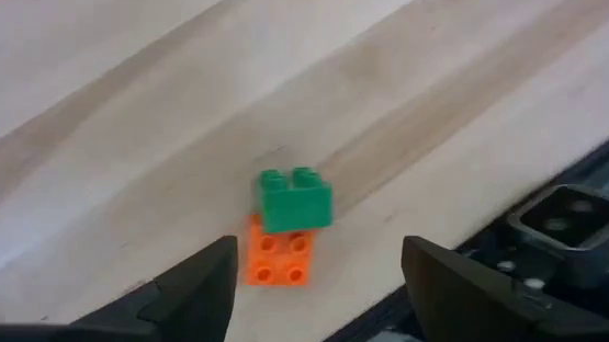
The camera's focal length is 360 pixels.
On the horizontal axis of the image, the orange block at x=280, y=251 is positioned relative to the gripper on the left.
The green block at x=297, y=198 reaches the orange block at x=280, y=251 after moving, by the camera's directions, 0.008 m to the left, 0.026 m down and 0.012 m forward.
